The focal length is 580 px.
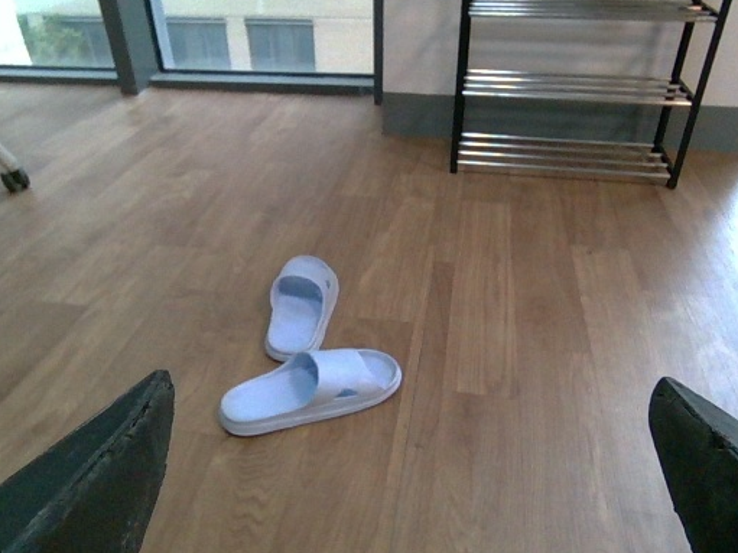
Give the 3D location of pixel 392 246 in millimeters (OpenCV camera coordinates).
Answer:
(44, -58, 1102)

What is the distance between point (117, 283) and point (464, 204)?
71.0 centimetres

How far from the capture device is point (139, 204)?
1.25 meters

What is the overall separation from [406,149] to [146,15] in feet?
3.78

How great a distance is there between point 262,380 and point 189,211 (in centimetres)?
59.0

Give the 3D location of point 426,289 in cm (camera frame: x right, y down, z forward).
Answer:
(9.8, 2.2, 98.3)

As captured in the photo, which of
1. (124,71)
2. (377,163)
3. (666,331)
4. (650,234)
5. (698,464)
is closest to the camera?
(698,464)

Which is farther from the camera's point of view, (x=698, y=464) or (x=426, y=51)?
(x=426, y=51)

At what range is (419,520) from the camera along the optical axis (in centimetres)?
63.4

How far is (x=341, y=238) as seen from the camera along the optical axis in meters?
1.12

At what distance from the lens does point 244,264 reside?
3.447ft

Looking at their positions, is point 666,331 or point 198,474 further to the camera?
point 666,331

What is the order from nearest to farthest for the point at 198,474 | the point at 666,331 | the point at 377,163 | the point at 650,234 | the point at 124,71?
the point at 198,474
the point at 666,331
the point at 650,234
the point at 377,163
the point at 124,71

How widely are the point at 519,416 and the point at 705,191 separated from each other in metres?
0.86

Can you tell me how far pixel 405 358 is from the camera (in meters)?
0.84

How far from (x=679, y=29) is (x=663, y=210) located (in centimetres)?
44.0

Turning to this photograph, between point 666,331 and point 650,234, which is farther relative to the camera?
point 650,234

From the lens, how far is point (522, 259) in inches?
41.74

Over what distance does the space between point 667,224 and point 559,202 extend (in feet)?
0.71

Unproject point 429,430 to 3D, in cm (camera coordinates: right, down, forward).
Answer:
(7.7, 19.6, 73.4)

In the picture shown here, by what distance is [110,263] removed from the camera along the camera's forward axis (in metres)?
1.06

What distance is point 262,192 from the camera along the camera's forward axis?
1.29 meters

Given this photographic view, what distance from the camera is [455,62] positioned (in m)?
1.39
